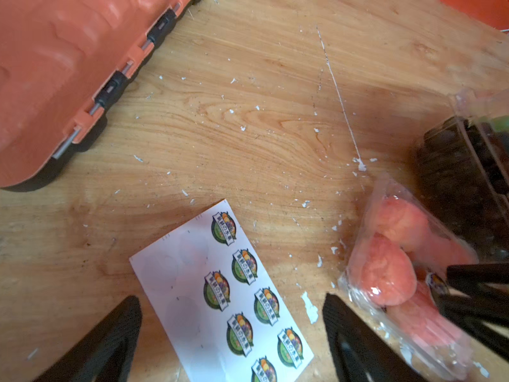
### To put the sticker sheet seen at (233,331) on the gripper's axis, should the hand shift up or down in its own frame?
Down

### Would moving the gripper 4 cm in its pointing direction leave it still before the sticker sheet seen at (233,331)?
No

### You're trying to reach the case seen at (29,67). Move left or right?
Left

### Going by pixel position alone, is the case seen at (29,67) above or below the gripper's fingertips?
Above

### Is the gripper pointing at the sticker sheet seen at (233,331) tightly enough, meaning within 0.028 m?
No

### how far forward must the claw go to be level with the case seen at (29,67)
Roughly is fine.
0.04 m

